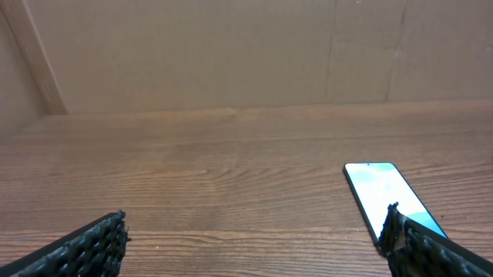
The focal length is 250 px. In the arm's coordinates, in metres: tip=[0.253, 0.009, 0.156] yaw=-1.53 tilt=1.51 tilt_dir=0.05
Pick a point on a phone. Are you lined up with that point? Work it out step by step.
Phone: pixel (380, 188)
Spot straight below the gripper: below the image
Offset right in the image ~ 0.174 m
Offset up in the image ~ 0.194 m
Image right, in the arm's axes = (cos(yaw), sin(yaw)) = (cos(-1.53), sin(-1.53)) = (0.041, -0.999)
Image up, in the arm's axes = (-sin(yaw), cos(yaw)) = (0.999, 0.041)
Move = offset right * image right + offset up * image up = 0.174 * (0.041, -0.999) + 0.194 * (0.999, 0.041) = (0.201, -0.166) m
Target = tip + move = (0.253, 0.009) + (0.201, -0.166) = (0.454, -0.157) m
Length of the move = sqrt(0.201**2 + (-0.166)**2) = 0.261 m
Lined up (within 0.02 m)? 0.261 >= 0.02, so no
